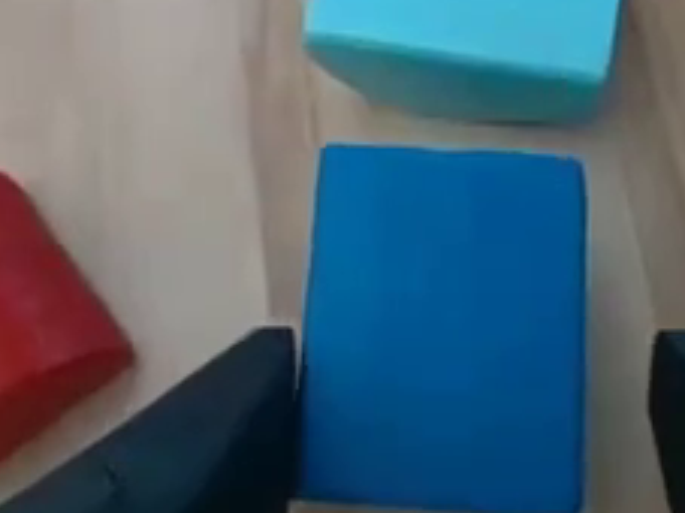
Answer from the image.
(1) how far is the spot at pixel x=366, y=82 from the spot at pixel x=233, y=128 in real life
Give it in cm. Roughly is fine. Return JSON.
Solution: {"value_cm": 2}
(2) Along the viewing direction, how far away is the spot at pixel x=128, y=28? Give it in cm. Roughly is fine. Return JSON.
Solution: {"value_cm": 14}
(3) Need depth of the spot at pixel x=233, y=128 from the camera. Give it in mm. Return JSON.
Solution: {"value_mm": 132}
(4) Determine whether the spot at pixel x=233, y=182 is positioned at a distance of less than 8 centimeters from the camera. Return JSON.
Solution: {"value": false}
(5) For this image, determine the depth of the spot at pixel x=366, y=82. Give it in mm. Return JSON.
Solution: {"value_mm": 124}
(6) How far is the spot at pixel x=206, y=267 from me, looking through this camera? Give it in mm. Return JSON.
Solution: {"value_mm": 127}
